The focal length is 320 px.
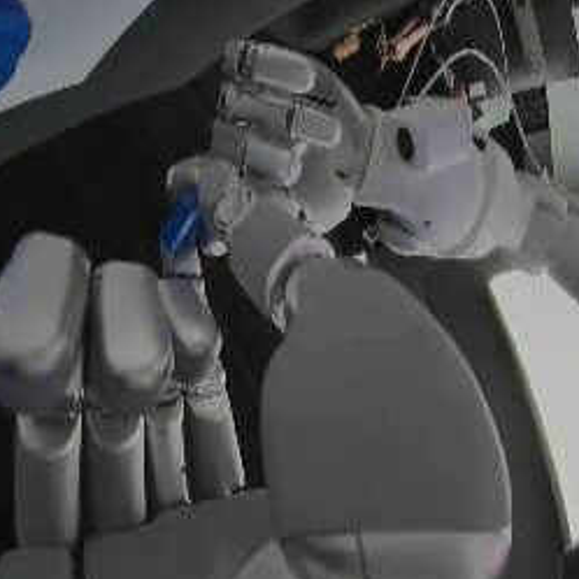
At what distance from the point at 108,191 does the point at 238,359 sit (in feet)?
2.272

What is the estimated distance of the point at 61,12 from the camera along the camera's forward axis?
122 mm

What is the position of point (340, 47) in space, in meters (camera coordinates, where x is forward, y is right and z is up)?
(1.547, 0.308, 1.059)

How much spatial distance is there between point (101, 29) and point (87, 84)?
10.1cm

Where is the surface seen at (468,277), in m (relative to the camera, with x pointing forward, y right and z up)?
(2.305, 1.424, 0.087)

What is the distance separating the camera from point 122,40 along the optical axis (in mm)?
219

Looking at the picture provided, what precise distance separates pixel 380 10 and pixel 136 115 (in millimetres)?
975

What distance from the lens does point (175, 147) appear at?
0.989 meters

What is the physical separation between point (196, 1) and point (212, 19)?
0.088m

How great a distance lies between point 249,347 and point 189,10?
1.102 meters

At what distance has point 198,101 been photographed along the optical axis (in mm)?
1165

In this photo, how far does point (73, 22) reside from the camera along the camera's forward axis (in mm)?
139

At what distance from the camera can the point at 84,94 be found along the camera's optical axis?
0.265 meters

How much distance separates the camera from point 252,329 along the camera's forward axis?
1308 mm

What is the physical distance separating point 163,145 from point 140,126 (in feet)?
0.337

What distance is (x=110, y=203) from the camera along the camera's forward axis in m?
0.710

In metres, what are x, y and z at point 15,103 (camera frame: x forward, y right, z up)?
(0.160, -0.198, 0.117)

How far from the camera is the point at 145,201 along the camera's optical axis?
83.1 centimetres

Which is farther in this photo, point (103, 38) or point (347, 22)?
point (347, 22)
